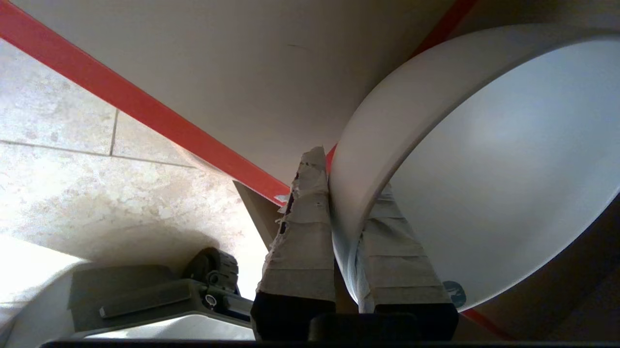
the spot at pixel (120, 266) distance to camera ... 26 inches.
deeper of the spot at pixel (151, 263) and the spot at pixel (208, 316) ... The spot at pixel (151, 263).
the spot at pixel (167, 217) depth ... 26 inches.
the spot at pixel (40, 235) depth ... 23 inches.
